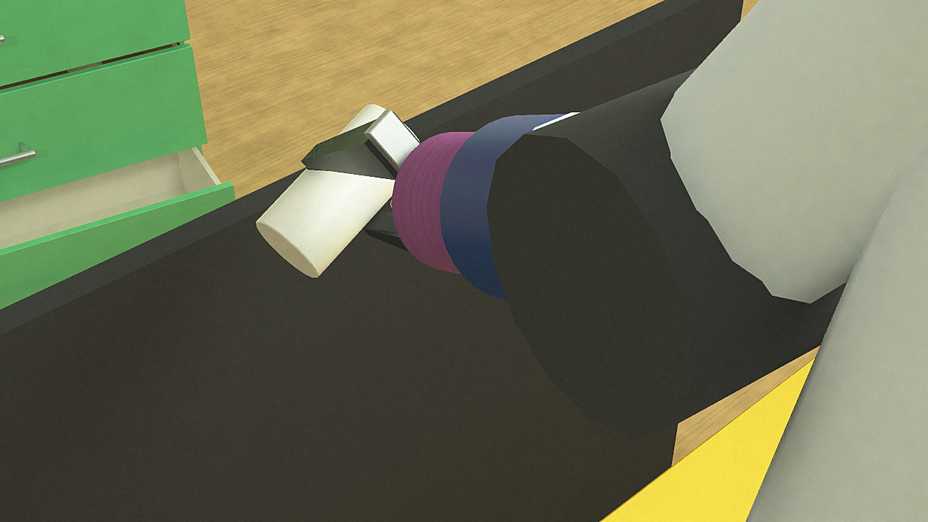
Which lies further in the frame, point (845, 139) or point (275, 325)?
point (275, 325)

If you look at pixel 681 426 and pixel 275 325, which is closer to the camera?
pixel 275 325

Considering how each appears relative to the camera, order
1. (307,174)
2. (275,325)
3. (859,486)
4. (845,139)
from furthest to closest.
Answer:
(275,325) > (307,174) > (859,486) > (845,139)

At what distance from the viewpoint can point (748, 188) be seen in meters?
0.298

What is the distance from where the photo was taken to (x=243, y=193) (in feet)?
7.307

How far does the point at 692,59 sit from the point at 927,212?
774 millimetres

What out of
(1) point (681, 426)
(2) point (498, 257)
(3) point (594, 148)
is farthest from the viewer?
(1) point (681, 426)

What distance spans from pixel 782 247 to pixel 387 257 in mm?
574

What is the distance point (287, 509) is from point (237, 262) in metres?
0.247

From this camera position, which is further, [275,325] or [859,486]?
[275,325]

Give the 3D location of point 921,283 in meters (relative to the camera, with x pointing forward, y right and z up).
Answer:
(0.262, 0.099, -0.005)

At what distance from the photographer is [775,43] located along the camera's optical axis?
0.278m

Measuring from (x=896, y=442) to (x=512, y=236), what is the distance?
0.133 metres

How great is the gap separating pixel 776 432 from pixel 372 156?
483 mm

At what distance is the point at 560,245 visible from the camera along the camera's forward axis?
0.351 metres

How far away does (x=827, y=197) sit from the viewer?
11.12 inches

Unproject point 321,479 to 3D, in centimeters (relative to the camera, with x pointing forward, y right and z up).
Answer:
(93.8, -11.0, -16.8)

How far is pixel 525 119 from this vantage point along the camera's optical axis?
1.446 ft

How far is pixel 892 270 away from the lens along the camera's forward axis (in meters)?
0.272

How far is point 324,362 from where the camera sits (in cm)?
87.2

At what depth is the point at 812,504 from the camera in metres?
0.323

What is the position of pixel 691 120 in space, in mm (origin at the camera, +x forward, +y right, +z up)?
(315, 59, 36)

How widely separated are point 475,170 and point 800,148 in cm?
17.1
